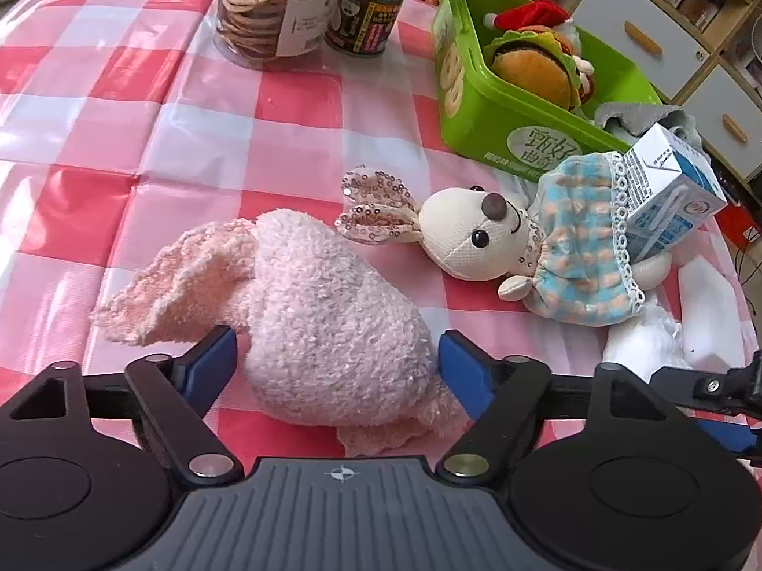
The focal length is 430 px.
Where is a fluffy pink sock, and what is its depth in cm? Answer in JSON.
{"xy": [319, 310], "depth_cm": 13.6}
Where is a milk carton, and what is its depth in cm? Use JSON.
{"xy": [665, 194], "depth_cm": 18.9}
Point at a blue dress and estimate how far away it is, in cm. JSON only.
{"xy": [581, 245], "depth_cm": 20.6}
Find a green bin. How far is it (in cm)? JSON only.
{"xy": [493, 120], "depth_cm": 24.9}
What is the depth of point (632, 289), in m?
0.203
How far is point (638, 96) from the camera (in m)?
0.368
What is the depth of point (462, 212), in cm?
20.6
